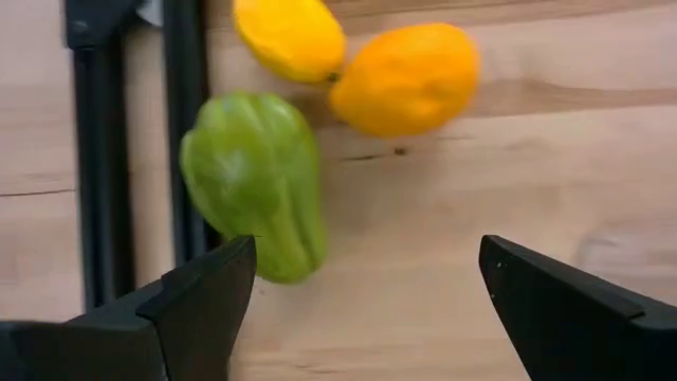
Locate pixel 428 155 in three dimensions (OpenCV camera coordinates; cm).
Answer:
(5.2, -2.3, 20.3)

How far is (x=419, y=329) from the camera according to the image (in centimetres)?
20.1

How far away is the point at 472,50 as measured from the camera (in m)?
0.16

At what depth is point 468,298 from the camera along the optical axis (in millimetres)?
200

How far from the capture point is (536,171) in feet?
0.66

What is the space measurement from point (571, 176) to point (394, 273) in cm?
11.9

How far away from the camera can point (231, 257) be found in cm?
8.7

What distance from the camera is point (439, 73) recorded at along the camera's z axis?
157 mm

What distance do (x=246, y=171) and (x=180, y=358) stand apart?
9.8cm

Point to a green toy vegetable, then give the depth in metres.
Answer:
(258, 179), 0.155 metres

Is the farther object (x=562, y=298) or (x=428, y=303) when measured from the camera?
(x=428, y=303)

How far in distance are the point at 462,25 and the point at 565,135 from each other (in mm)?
89

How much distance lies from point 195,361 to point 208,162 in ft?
0.33

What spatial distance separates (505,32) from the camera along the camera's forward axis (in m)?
0.20

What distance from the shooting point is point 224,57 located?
209mm

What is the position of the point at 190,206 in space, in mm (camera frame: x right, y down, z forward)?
(-85, 8, 194)

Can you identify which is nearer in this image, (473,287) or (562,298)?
(562,298)

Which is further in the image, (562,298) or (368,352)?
(368,352)
